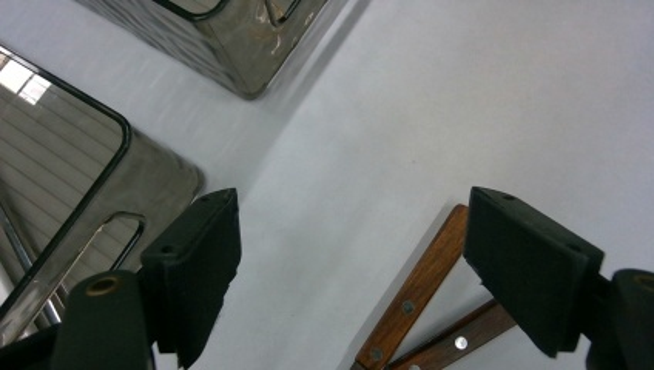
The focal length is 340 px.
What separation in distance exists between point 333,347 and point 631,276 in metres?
0.143

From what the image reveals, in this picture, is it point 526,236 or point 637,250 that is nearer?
point 526,236

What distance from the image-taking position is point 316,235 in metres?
0.188

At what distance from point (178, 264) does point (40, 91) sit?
0.229 meters

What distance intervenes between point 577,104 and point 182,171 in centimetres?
22.4

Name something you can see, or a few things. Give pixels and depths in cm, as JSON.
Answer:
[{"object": "wooden handles", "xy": [409, 304], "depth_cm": 17.0}]

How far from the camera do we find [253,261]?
0.616 ft

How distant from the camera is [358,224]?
0.188m

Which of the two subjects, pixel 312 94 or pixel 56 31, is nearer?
pixel 312 94

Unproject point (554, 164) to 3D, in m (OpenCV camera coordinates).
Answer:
(0.128, -0.012, 0.187)

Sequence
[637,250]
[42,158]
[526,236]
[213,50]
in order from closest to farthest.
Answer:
1. [526,236]
2. [213,50]
3. [637,250]
4. [42,158]

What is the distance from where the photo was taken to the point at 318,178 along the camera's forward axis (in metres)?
0.195

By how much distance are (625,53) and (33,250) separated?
0.368 meters

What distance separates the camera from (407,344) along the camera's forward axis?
0.568ft

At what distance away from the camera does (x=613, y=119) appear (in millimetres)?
190

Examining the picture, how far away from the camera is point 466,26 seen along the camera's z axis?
0.207 meters

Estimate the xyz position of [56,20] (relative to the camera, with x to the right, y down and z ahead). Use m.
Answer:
(-0.185, -0.113, 0.228)

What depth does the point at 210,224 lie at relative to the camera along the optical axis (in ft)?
0.260
